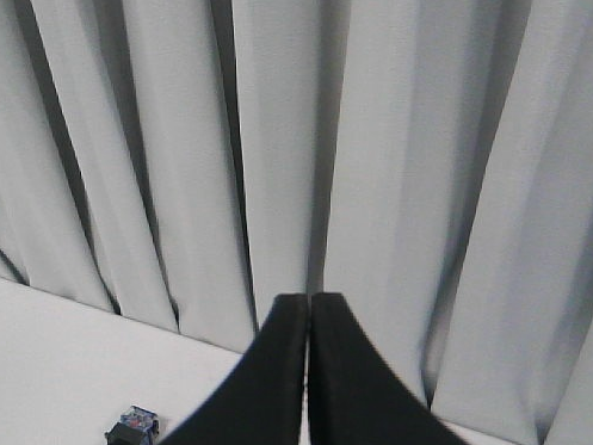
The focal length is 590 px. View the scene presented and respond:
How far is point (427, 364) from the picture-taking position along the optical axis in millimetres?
643

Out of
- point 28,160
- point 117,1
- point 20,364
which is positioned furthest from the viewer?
point 20,364

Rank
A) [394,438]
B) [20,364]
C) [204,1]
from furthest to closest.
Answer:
[20,364] > [204,1] > [394,438]

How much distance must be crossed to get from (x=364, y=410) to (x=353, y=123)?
42.8 cm

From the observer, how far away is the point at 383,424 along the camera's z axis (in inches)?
2.81

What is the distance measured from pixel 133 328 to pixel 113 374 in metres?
0.078

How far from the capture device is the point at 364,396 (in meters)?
0.078

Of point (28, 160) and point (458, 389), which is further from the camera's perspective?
point (28, 160)

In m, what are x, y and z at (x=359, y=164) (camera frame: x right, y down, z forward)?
(0.055, -0.050, 0.503)

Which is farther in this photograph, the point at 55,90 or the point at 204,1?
the point at 55,90

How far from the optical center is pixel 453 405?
645 millimetres

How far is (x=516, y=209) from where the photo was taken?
462mm

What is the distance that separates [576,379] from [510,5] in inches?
13.65

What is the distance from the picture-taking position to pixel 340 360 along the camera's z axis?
8.7 cm

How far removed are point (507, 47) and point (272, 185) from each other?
0.780 ft

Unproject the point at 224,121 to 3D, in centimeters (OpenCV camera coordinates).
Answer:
(-6.8, -9.6, 55.5)

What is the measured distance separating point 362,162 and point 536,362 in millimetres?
265

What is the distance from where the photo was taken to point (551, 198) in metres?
0.460

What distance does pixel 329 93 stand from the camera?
1.707 ft

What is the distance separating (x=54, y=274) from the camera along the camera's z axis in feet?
2.750

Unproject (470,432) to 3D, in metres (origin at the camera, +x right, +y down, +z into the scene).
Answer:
(0.190, 0.229, 0.655)

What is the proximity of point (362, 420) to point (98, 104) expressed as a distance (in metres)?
0.566
